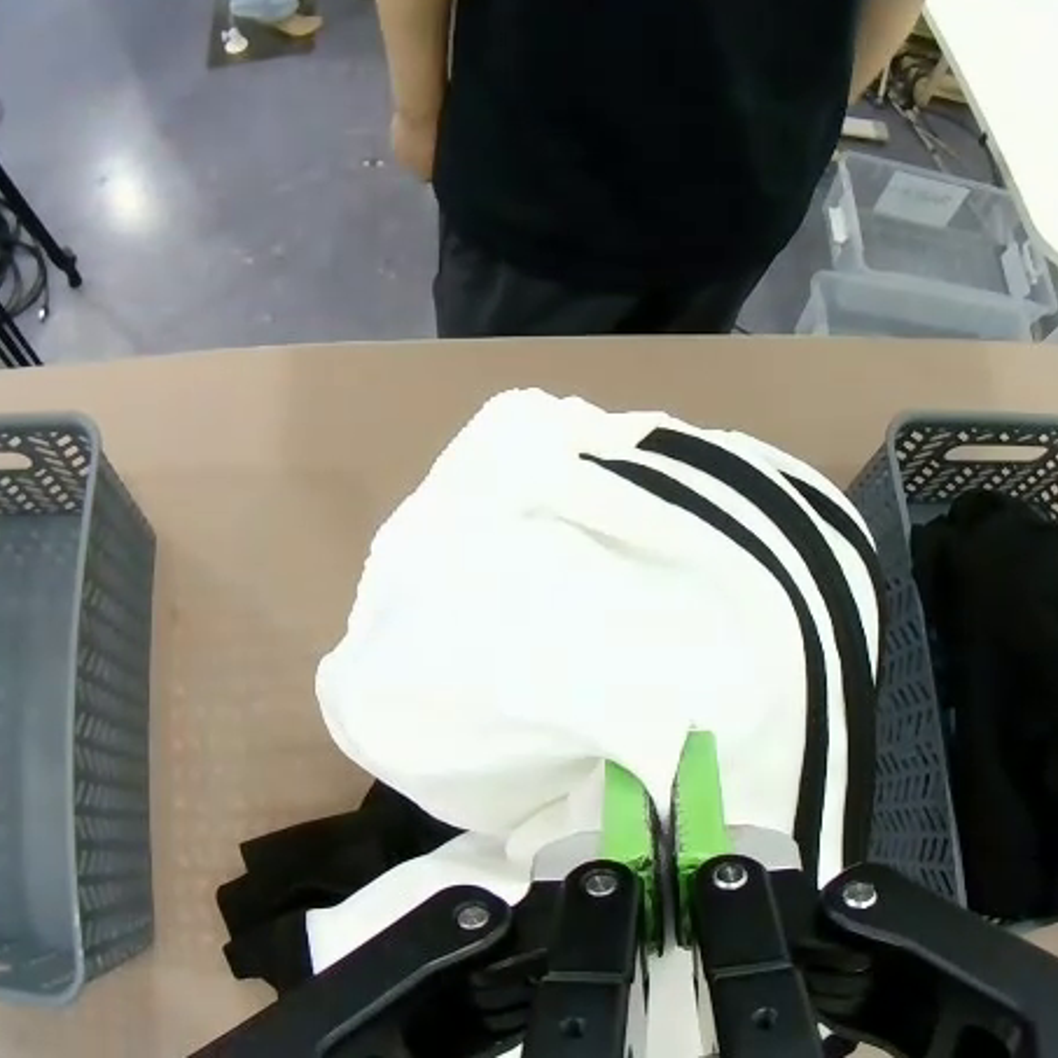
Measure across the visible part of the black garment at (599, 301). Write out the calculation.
Real size: about 30.9 cm
Edges: (436, 278), (734, 321)
Size in the image = sqrt((734 - 436)^2 + (321 - 278)^2) = 301 px
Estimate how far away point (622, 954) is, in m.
0.084
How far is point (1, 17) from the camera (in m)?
1.679
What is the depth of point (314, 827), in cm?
42.8
